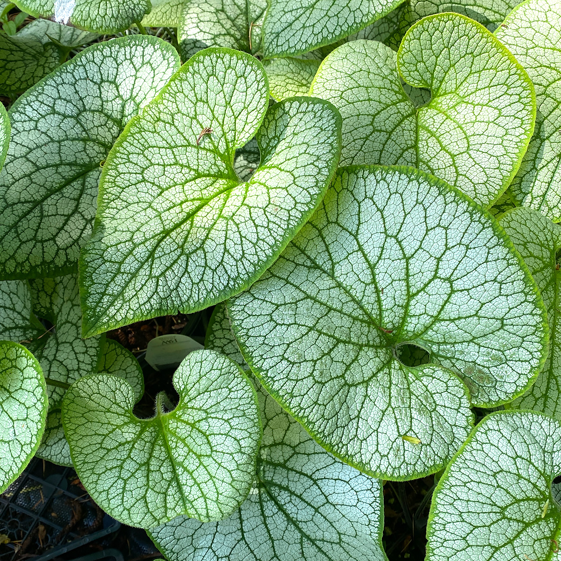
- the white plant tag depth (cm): 33.5
